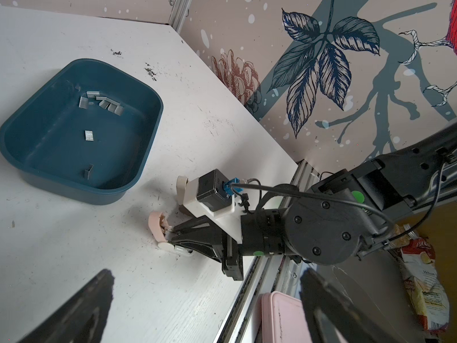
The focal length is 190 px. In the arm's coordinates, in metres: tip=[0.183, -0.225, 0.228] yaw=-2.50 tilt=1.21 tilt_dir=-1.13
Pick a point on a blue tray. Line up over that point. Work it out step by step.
Blue tray: pixel (42, 143)
Going straight down, the gripper lands at: (121, 317)
Error right in the picture ≈ -0.168 m
Error up in the picture ≈ 0.194 m
Picture right, in the arm's axes = (cos(yaw), sin(yaw)) = (cos(-2.50), sin(-2.50)) = (-0.801, -0.598)
Picture up, in the arm's axes = (-sin(yaw), cos(yaw)) = (0.598, -0.801)
Move = error right × picture right + error up × picture up = -0.168 × (-0.801, -0.598) + 0.194 × (0.598, -0.801) = (0.251, -0.055) m
New position = tip + move = (0.183, -0.225) + (0.251, -0.055) = (0.434, -0.280) m
Distance to move = √(0.251² + (-0.055)²) = 0.257 m
Lined up already (within 0.02 m)? 0.257 ≥ 0.02, so no
